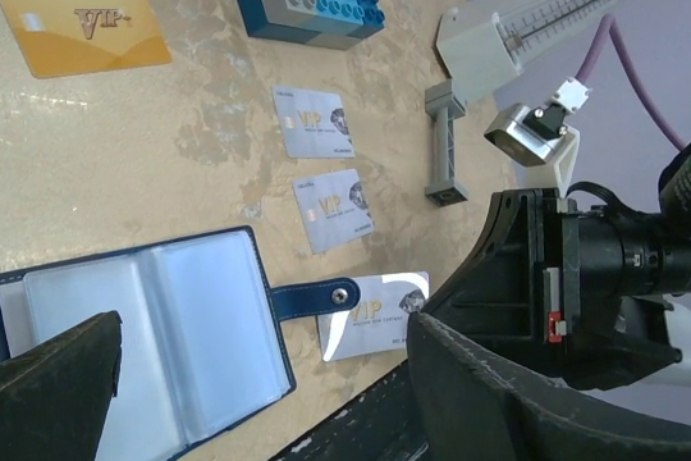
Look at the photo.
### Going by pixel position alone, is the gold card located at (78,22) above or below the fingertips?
above

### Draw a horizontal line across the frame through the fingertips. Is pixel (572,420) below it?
yes

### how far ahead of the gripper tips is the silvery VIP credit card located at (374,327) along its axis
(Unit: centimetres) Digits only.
11.0

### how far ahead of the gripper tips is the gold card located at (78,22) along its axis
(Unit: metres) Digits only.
0.167

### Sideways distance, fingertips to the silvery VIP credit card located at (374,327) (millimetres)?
right 69

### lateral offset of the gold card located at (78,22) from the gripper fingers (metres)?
left 0.096

